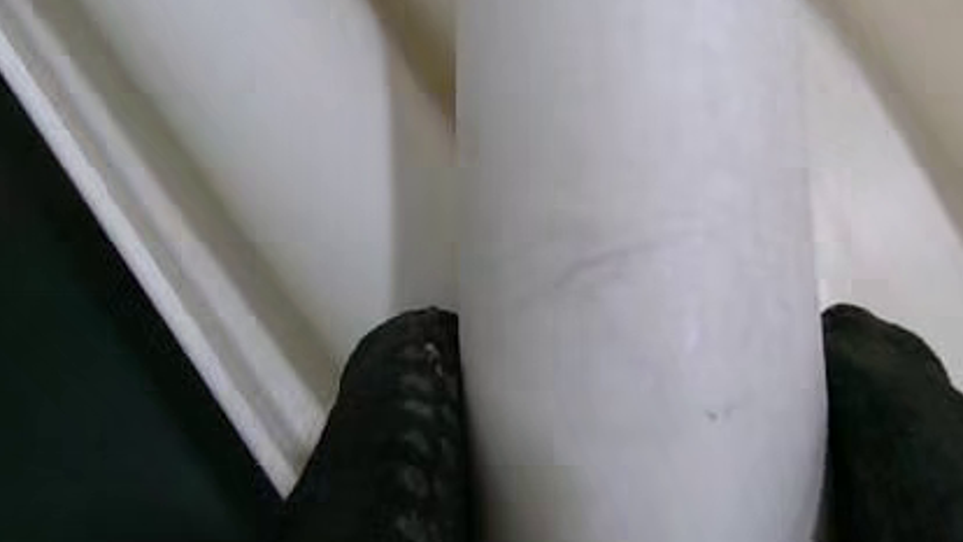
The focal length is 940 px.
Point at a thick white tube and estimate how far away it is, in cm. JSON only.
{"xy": [638, 301], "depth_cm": 7.1}
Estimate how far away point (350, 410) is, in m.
0.074
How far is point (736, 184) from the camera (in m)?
0.074
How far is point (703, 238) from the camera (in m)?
0.072
